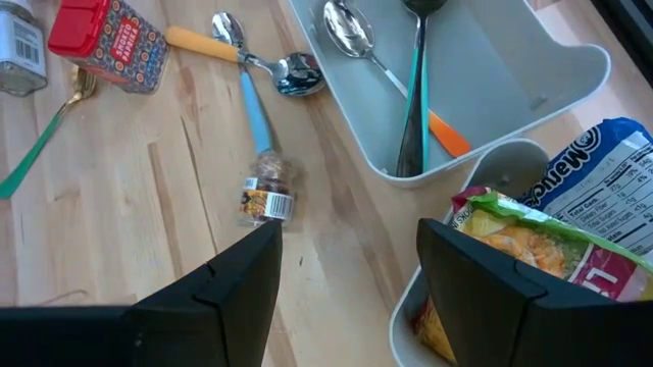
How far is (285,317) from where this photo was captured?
0.266 meters

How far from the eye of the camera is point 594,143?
0.517ft

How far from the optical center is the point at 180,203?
0.309 m

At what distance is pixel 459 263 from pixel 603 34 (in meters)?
0.277

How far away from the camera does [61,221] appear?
1.111ft

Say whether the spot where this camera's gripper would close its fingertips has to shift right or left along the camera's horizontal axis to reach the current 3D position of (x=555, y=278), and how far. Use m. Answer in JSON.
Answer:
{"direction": "right", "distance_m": 0.036}

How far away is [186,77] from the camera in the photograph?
33.5 centimetres

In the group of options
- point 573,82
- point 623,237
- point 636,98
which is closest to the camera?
point 623,237

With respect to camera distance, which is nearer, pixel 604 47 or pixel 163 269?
pixel 604 47

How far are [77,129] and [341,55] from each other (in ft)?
0.971

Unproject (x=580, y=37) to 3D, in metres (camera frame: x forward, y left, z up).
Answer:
(0.252, -0.195, 0.110)

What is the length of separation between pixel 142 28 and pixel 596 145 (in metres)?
0.365

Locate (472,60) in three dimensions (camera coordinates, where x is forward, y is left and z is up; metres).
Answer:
(0.265, -0.118, 0.097)

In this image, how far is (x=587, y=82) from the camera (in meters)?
0.183

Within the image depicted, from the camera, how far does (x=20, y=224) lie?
0.351 m

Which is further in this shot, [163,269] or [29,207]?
[29,207]

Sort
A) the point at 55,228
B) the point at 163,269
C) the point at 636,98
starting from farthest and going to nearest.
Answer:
the point at 55,228 > the point at 163,269 > the point at 636,98

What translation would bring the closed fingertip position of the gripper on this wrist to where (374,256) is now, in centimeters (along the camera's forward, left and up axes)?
(14.9, -2.8, -4.0)

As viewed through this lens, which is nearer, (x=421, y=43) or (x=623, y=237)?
(x=623, y=237)

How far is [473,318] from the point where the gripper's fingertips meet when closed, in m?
0.043

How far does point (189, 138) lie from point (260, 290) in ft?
0.898

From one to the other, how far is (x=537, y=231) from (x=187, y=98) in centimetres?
31.4

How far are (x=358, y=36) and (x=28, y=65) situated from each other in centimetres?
36.5

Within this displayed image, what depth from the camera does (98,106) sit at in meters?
0.356

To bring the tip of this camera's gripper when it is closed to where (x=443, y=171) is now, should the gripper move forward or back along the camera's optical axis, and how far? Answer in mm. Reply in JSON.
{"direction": "forward", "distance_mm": 78}

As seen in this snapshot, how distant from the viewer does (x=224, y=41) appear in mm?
318

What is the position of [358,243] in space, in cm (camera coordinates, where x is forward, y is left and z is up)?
(26.3, -2.6, -4.9)
